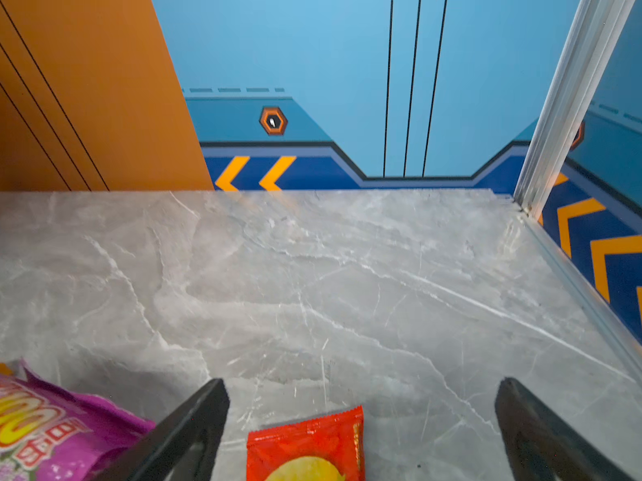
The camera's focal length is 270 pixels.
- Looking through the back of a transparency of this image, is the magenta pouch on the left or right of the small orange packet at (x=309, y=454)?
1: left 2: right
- 2
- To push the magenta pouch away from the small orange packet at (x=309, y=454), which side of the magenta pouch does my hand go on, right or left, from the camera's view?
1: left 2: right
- 2
